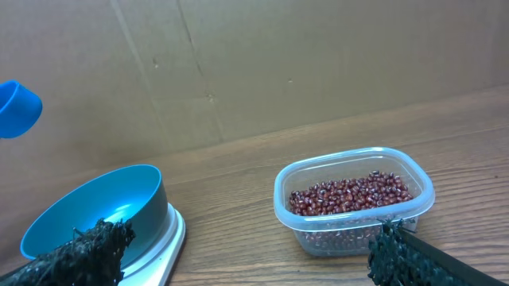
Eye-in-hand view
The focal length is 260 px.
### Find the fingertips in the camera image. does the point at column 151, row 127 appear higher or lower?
In the camera image, the point at column 151, row 127 appears higher than the fingertips.

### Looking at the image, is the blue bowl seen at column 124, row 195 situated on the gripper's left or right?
The blue bowl seen at column 124, row 195 is positioned to the gripper's left.

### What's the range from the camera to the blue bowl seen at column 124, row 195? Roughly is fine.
The z-distance from the camera to the blue bowl seen at column 124, row 195 is 40 centimeters.

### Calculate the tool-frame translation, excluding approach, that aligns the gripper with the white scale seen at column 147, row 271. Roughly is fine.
In the gripper's own frame, pointing the fingers straight at the white scale seen at column 147, row 271 calls for a shift of 13 centimeters to the left and 20 centimeters down.

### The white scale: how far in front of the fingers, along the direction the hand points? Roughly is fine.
In the pointing direction, the distance still to close between the jaws and the white scale is 14 centimeters.

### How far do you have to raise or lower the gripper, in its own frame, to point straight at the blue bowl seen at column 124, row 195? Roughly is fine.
The gripper's vertical error to the blue bowl seen at column 124, row 195, expressed in its own frame, is 17 centimeters down.

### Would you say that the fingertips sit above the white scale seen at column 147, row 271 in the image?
Yes.

